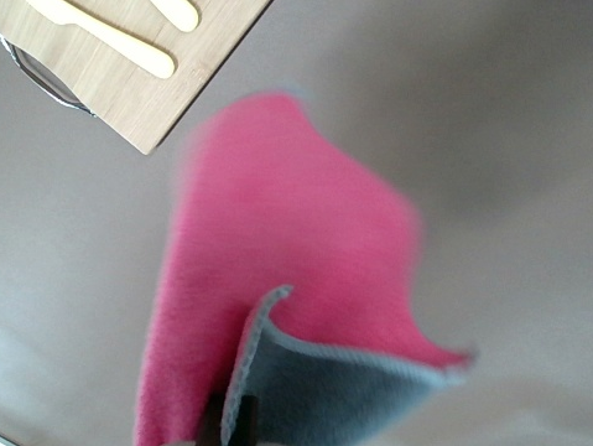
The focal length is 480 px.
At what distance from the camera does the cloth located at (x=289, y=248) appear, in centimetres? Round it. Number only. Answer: 20
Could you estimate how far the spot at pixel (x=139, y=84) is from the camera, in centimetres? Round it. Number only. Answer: 44
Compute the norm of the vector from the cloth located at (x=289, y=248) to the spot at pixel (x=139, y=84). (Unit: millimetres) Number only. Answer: 311
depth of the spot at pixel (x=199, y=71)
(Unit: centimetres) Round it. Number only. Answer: 43
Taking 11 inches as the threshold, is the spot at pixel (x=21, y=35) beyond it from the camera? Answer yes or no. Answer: yes
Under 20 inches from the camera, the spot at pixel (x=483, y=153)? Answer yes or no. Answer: yes
